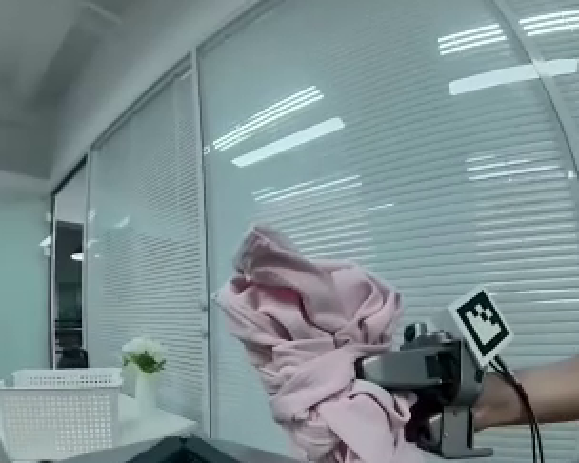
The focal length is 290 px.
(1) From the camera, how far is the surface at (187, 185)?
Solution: It's about 1.176 metres away.
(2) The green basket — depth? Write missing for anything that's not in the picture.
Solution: missing
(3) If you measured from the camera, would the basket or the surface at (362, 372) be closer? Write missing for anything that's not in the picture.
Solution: The surface at (362, 372) is in front.
